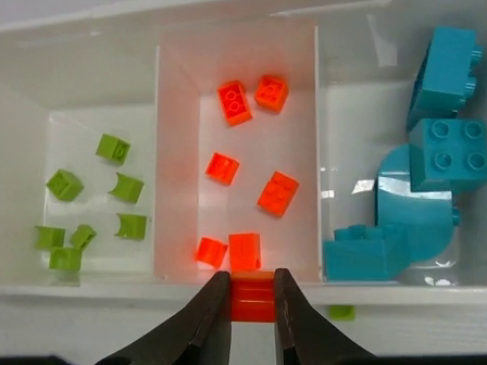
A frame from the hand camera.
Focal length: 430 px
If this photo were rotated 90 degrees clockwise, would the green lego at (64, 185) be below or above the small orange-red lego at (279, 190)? above
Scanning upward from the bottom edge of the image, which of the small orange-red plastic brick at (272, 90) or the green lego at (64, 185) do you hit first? the green lego
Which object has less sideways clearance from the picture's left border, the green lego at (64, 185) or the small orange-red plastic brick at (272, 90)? the green lego
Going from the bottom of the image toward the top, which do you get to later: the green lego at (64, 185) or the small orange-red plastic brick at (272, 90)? the small orange-red plastic brick
